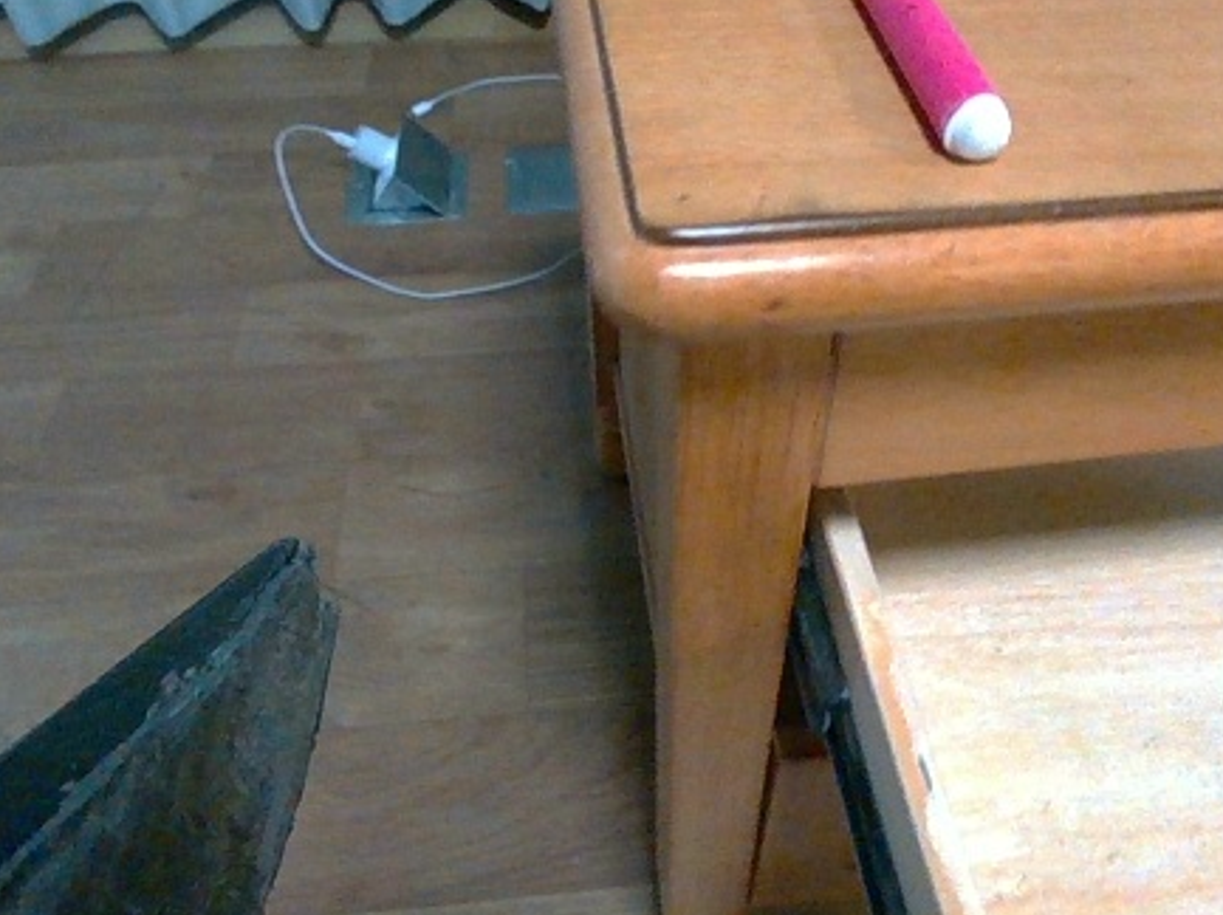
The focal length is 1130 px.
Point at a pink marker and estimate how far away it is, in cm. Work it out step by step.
Pixel: (910, 15)
Edge pixels: (876, 41), (940, 5)
Size in pixels = √((940 − 876)² + (41 − 5)²) = 73 px
Actual size ≈ 1.9 cm
Distance = focal length × actual size ÷ size in pixels = 1130 × 1.9 ÷ 73 = 29.4 cm
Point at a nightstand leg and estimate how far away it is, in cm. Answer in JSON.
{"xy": [727, 634], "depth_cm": 34.6}
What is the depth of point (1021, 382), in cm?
28.5
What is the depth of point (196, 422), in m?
0.907
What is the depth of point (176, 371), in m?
0.948
